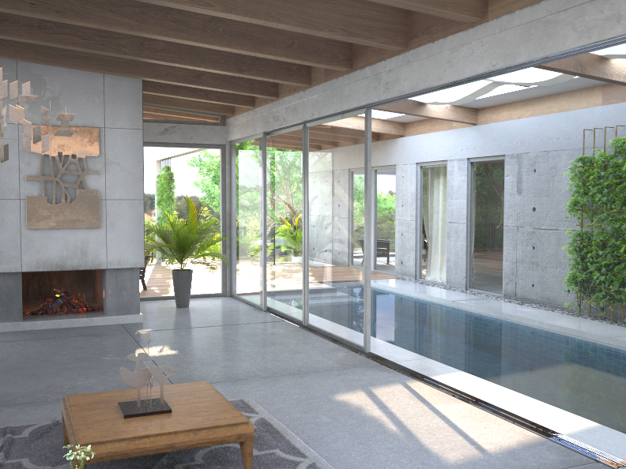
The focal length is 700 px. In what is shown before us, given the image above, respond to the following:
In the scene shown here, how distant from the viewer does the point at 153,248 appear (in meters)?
10.9

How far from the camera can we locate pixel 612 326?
935cm

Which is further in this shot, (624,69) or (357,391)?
(624,69)

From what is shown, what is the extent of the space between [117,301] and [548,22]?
7047 millimetres

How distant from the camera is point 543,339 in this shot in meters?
8.90

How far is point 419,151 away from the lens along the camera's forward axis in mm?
14530

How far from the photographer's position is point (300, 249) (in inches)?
378

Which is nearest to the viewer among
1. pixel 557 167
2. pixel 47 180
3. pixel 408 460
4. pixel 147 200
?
pixel 408 460

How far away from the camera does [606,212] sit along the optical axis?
9.64 meters

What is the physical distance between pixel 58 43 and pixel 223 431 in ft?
16.9

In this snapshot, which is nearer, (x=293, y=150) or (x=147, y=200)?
(x=293, y=150)

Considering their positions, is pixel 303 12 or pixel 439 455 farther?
pixel 303 12

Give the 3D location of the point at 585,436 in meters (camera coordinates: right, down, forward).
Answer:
(1.99, 1.47, 5.05)

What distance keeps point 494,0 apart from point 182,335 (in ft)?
18.2

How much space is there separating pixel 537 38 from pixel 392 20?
1.87 m

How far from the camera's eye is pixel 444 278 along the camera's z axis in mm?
13869

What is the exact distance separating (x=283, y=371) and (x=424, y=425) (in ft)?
6.73

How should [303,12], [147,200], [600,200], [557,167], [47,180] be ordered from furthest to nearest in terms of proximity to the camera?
[147,200] > [557,167] > [600,200] > [47,180] > [303,12]

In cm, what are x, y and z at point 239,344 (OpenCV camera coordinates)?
(-87, 131, 832)

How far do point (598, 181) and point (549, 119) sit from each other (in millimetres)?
1578

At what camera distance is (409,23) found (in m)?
6.53

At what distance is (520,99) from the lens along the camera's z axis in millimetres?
11639

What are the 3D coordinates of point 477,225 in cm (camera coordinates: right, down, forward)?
(303, -17, 1282)
